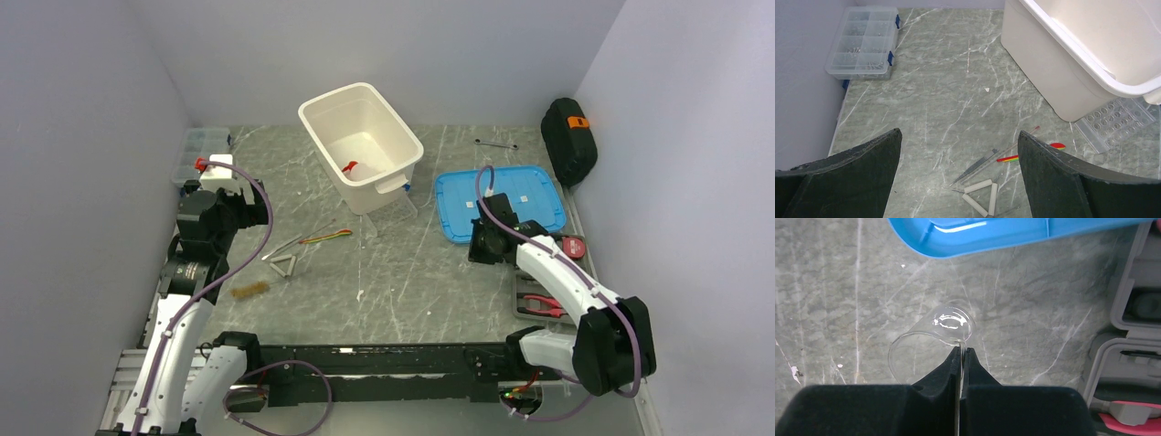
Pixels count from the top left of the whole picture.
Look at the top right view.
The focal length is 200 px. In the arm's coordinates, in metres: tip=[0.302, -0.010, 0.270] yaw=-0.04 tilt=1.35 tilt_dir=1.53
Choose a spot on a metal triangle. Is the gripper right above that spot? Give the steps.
Metal triangle: at (982, 198)
Going straight down, the gripper lands at: (961, 178)
Gap right in the picture ≈ 0.039 m
Gap up in the picture ≈ -0.033 m
Picture right, in the arm's axes = (cos(yaw), sin(yaw)) = (cos(-0.04), sin(-0.04)) = (0.999, -0.040)
Picture up, in the arm's axes = (-sin(yaw), cos(yaw)) = (0.040, 0.999)
Move = gap right × picture right + gap up × picture up = 0.039 × (0.999, -0.040) + (-0.033) × (0.040, 0.999) = (0.038, -0.035) m
Target = tip + move = (0.302, -0.010) + (0.038, -0.035) = (0.340, -0.045) m
Distance to move = √(0.038² + (-0.035)²) = 0.052 m
Lined up (within 0.02 m)? 0.052 ≥ 0.02, so no
